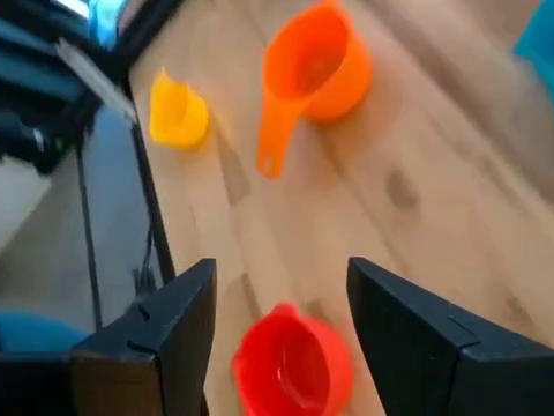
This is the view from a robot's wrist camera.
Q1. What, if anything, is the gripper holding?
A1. Nothing; its fingers are open.

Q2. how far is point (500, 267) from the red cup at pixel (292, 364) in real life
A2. 16.2 cm

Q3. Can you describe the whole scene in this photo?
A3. A black two-fingered gripper is seen over a light wooden tabletop holding several colourful plastic cups, including red, orange and yellow ones. Part of a blue-green object shows at the upper right edge. To the left, beyond the table's dark edge, there is a blurry grey floor with cables and dark equipment.

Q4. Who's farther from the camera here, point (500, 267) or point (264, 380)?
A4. point (264, 380)

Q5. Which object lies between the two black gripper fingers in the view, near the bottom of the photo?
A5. A red cup lies between the two gripper fingers in the view.

